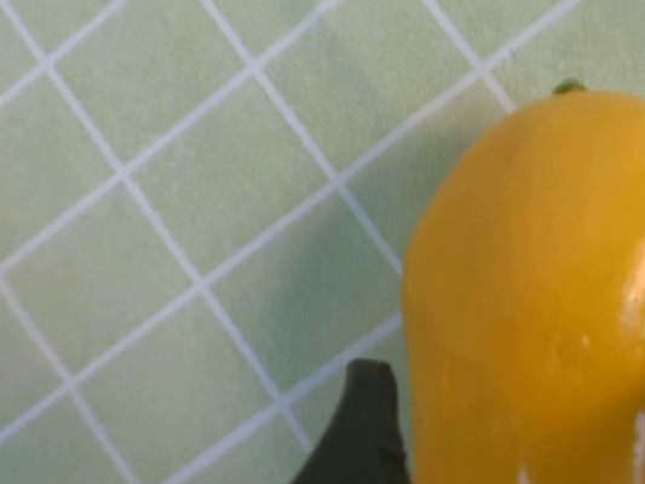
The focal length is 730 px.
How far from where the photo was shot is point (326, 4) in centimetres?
21.0

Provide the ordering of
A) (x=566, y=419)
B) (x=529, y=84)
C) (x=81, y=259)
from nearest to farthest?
(x=566, y=419) < (x=529, y=84) < (x=81, y=259)

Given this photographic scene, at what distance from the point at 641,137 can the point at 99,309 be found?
15.4 centimetres

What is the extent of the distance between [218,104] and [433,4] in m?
0.067

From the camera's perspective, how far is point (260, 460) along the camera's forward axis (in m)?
0.207

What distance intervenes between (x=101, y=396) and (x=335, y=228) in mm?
87

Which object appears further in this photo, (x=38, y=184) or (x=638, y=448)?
(x=38, y=184)

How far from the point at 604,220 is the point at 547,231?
0.010 meters

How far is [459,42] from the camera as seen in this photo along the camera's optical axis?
20.3 cm

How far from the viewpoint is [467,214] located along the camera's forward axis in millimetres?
149

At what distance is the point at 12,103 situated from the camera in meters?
0.228

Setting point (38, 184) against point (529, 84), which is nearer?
point (529, 84)

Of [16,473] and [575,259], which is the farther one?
[16,473]

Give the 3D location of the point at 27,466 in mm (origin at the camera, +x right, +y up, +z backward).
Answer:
(-89, -68, -221)

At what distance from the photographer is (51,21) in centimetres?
22.7

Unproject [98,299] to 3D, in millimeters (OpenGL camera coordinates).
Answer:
(-67, -17, -219)

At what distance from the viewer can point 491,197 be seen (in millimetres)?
147

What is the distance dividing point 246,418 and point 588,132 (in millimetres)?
122

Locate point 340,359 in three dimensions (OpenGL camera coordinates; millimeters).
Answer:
(5, -33, -204)

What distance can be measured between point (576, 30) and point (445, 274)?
0.088 meters

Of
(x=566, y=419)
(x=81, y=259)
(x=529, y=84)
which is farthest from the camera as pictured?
(x=81, y=259)

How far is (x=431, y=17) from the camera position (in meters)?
0.205

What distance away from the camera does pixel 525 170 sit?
5.70 inches
